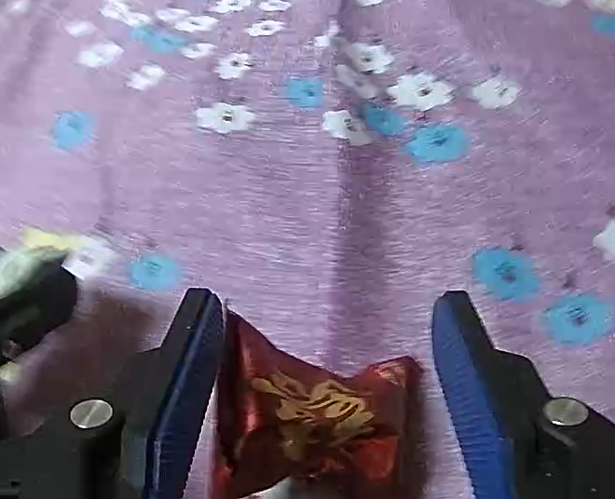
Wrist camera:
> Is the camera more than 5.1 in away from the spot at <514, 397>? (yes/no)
No.
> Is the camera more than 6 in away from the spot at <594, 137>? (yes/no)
Yes.
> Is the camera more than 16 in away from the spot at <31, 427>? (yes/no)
No.
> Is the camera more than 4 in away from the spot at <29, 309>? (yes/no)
Yes.
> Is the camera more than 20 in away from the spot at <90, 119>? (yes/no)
No.
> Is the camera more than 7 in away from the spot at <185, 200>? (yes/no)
Yes.
